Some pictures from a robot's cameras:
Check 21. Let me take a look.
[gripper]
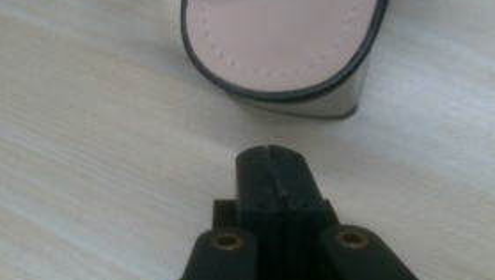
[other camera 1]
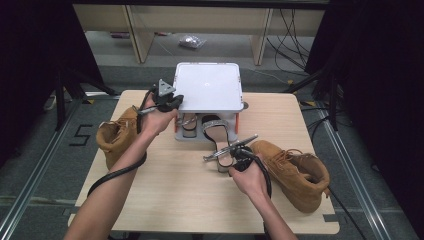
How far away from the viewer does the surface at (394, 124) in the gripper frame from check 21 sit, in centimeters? It's 13.9 cm away.
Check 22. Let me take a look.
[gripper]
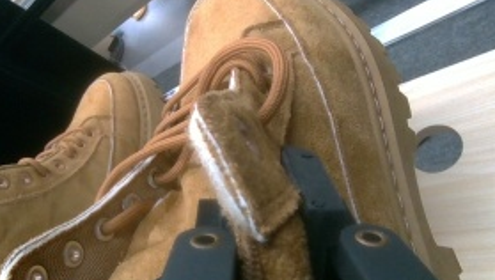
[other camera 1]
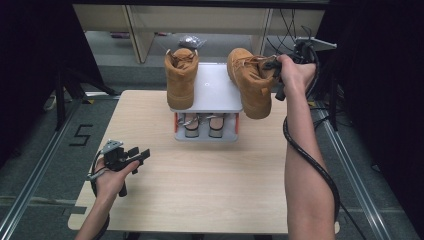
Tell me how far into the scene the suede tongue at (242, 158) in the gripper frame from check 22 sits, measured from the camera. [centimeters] About 8.6 cm.
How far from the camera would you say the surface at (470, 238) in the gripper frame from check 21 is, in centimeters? Approximately 13.1 cm.
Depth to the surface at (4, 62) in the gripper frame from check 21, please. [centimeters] Approximately 17.3 cm.
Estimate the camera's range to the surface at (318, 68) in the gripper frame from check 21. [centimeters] 10.9 cm, roughly.
